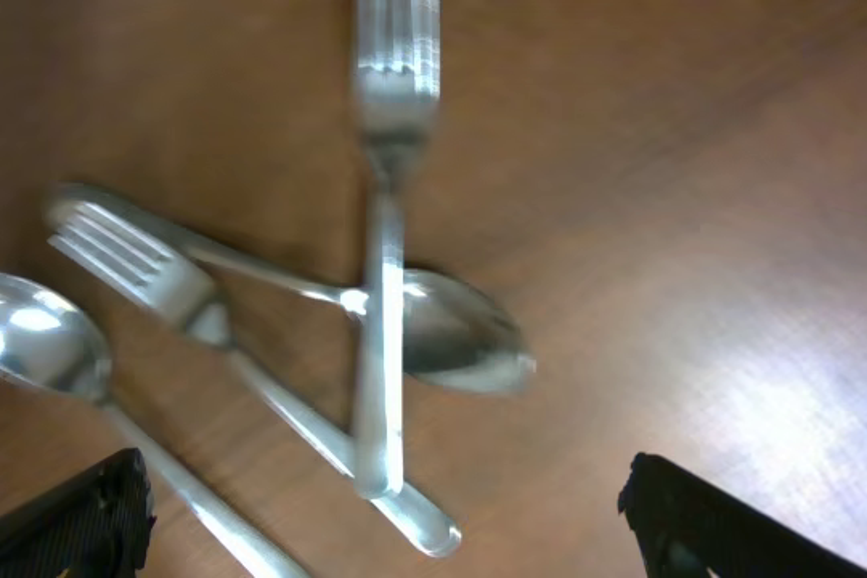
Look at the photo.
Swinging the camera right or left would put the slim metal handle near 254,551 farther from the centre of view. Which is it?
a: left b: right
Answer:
b
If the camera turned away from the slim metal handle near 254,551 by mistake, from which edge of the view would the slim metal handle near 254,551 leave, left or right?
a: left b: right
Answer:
a
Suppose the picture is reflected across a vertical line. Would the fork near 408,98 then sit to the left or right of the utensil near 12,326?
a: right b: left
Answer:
b
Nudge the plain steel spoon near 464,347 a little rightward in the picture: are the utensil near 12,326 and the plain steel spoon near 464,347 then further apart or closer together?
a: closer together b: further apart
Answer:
b
